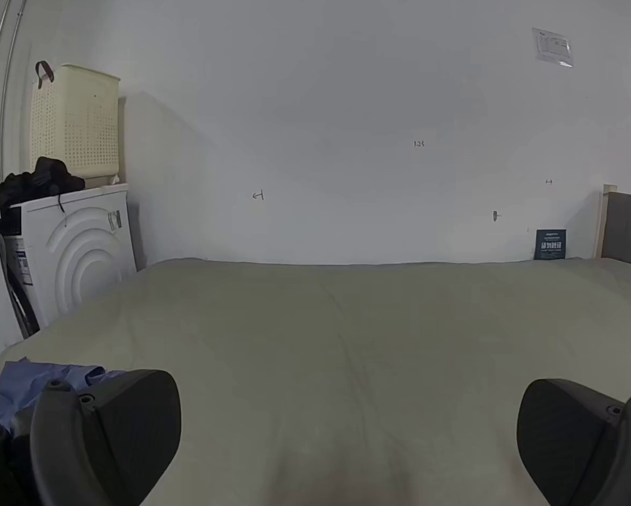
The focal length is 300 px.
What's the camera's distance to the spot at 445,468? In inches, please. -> The spot at 445,468 sits about 11.8 inches away.
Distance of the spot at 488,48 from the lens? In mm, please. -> Approximately 908 millimeters.
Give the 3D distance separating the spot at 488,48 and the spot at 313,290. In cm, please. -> Looks like 118.2 centimeters.
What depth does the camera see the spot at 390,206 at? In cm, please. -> 114.2 centimeters or so.
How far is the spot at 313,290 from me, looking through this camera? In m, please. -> 0.910 meters, roughly.
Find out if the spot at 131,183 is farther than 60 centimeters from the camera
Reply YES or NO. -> YES
